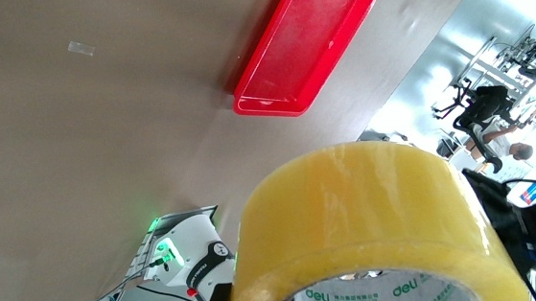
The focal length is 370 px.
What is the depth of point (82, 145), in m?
0.57
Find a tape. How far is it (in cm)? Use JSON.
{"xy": [367, 232], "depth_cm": 11.3}
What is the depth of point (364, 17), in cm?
89.2
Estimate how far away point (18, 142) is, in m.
0.50
